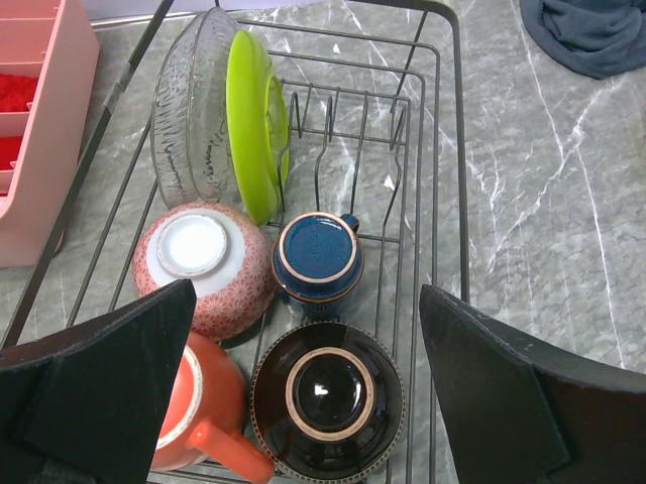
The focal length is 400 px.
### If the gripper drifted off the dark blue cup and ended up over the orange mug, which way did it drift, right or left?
Left

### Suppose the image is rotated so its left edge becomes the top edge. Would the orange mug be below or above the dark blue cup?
Above

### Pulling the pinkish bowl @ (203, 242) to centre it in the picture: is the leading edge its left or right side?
Right

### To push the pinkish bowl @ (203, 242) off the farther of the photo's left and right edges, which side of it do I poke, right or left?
Left

